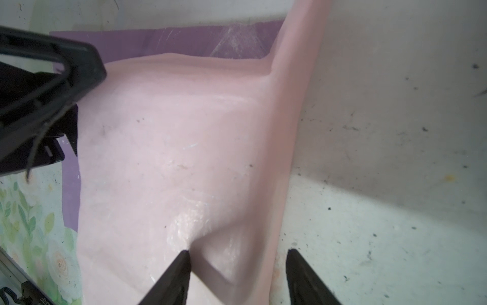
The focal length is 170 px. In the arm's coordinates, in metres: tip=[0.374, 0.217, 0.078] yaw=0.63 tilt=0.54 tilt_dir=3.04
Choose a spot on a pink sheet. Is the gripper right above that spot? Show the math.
Pink sheet: at (186, 125)
Spot straight below the gripper: (237, 259)
Gap right in the picture ≈ -0.024 m
Gap up in the picture ≈ 0.068 m
Picture right, in the arm's axes = (cos(yaw), sin(yaw)) = (cos(0.63), sin(0.63)) = (0.808, 0.589)
Picture up, in the arm's axes = (-sin(yaw), cos(yaw)) = (-0.589, 0.808)
Move = gap right · picture right + gap up · picture up = -0.024 · (0.808, 0.589) + 0.068 · (-0.589, 0.808) = (-0.059, 0.041) m
Goal = tip + move = (0.374, 0.217) + (-0.059, 0.041) = (0.315, 0.258) m
Length of the move = √((-0.059)² + 0.041²) = 0.072 m
Lined up (within 0.02 m)? 0.072 ≥ 0.02, so no
